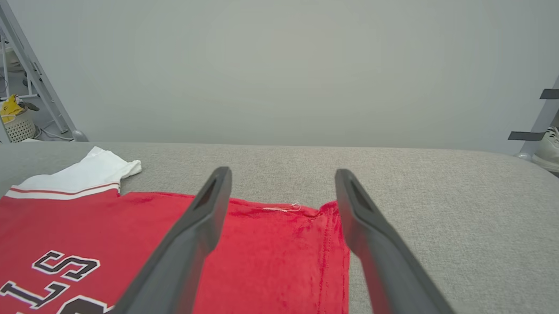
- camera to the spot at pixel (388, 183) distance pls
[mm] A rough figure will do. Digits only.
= 328
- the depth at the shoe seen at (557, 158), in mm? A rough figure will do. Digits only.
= 777
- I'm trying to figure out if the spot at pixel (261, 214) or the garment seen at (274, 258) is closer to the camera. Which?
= garment seen at (274, 258)
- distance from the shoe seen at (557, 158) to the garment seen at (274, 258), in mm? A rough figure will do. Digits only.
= 1006
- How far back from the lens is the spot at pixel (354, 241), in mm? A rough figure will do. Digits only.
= 86
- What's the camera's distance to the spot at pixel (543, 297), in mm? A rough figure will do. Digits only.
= 204
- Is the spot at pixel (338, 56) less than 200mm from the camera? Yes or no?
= no
